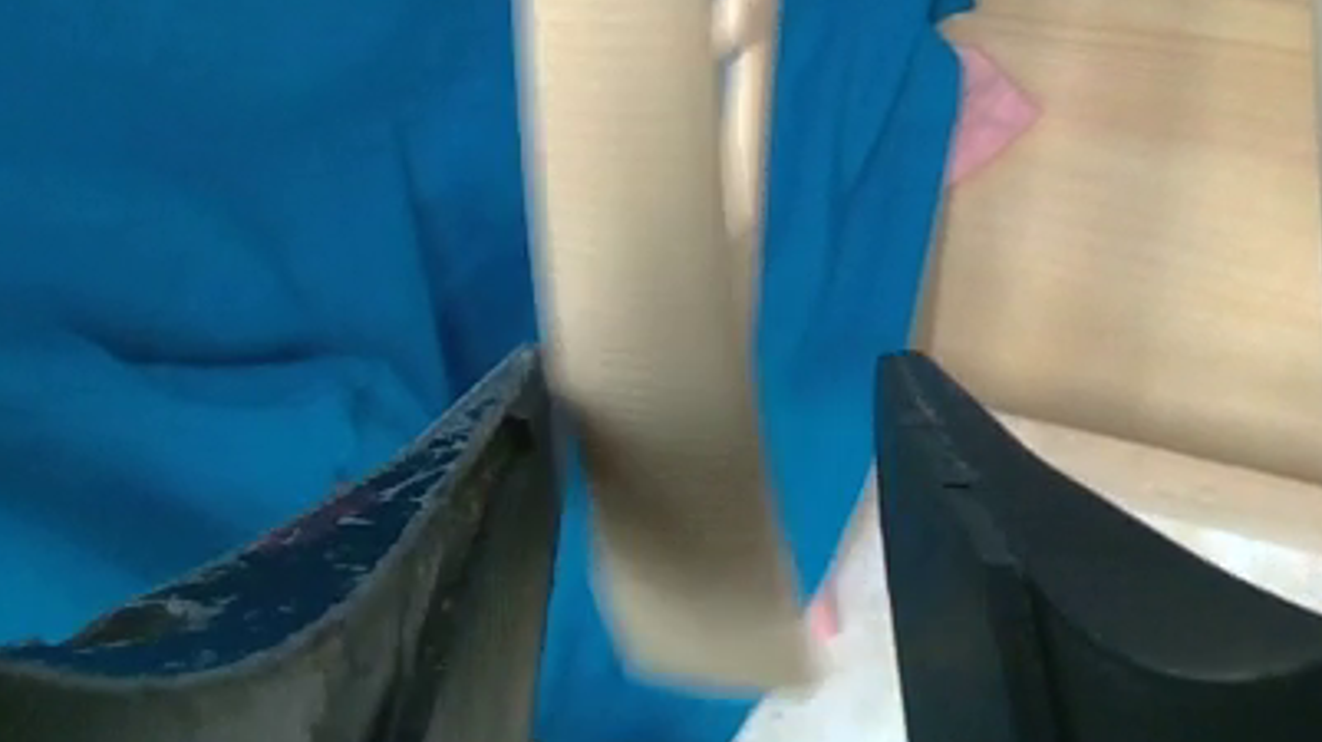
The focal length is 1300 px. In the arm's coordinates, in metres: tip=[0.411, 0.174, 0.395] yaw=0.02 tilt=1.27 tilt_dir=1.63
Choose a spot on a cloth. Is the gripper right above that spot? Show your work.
Cloth: pixel (117, 169)
Spot straight below the gripper: (726, 357)
Error right in the picture: about -0.157 m
Error up in the picture: about 0.076 m
Picture right, in the arm's axes = (cos(yaw), sin(yaw)) = (cos(0.02), sin(0.02)) = (1.000, 0.020)
Picture up, in the arm's axes = (-sin(yaw), cos(yaw)) = (-0.020, 1.000)
Move = error right * picture right + error up * picture up = -0.157 * (1.000, 0.020) + 0.076 * (-0.020, 1.000) = (-0.159, 0.073) m
Goal = tip + move = (0.411, 0.174) + (-0.159, 0.073) = (0.252, 0.247) m
Length of the move = sqrt((-0.159)^2 + 0.073^2) = 0.175 m
Lined up (within 0.02 m)? 0.175 >= 0.02, so no
